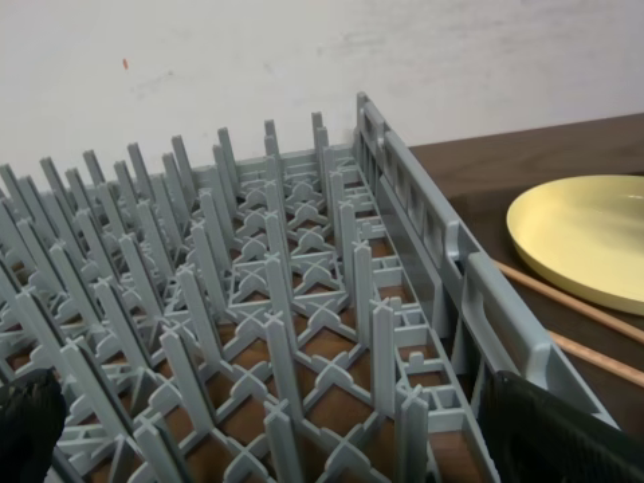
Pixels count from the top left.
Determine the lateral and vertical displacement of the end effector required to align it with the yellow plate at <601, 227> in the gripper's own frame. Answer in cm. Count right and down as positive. [28.5, 7.8]
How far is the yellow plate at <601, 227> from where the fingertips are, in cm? 39.7
